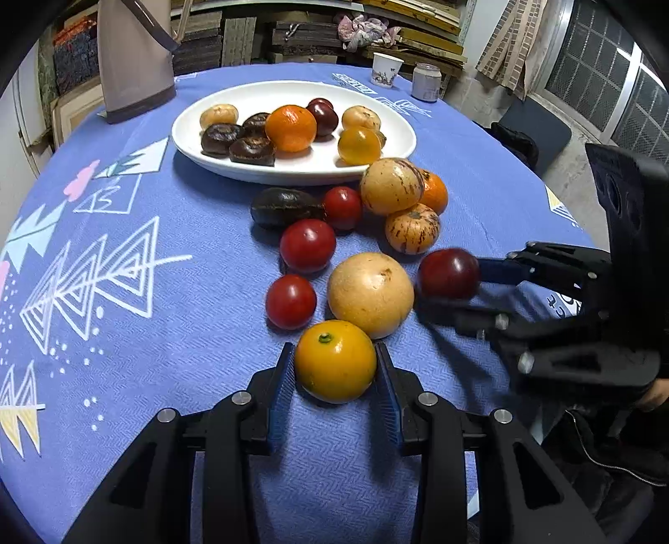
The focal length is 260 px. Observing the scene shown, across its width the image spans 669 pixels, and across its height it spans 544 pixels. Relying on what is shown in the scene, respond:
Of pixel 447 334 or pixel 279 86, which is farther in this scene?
pixel 279 86

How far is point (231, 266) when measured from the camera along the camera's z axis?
151 millimetres

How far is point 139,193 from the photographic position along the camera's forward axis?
17.5 cm

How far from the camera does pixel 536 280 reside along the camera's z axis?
0.456ft

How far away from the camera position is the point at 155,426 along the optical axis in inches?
2.18

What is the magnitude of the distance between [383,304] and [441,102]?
63.8 cm

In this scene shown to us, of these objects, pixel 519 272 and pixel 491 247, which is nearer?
pixel 519 272

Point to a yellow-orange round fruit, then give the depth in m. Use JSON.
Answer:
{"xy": [335, 361], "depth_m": 0.097}

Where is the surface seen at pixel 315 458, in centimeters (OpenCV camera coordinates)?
(-1.0, 8.1, 10.0)

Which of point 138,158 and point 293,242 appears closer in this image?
point 293,242

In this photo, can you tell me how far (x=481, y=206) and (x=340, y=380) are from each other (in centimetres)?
24.7

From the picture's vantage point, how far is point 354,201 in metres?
0.16

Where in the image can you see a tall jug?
[134,63]

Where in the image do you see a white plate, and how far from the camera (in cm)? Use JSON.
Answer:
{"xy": [251, 94], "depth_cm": 26.5}

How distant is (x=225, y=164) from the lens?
0.494 ft

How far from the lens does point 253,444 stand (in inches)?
2.46

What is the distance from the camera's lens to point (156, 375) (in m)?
0.11

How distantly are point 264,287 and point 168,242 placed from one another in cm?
8.2

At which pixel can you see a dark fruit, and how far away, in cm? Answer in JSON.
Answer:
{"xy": [284, 207], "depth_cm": 13.9}

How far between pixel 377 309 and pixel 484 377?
0.09m

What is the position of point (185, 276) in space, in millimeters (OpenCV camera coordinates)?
(-93, -5, 141)

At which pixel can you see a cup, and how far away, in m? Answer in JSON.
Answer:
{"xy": [387, 69], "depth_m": 0.426}

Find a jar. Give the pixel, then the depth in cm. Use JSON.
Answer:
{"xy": [427, 82], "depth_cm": 41.2}
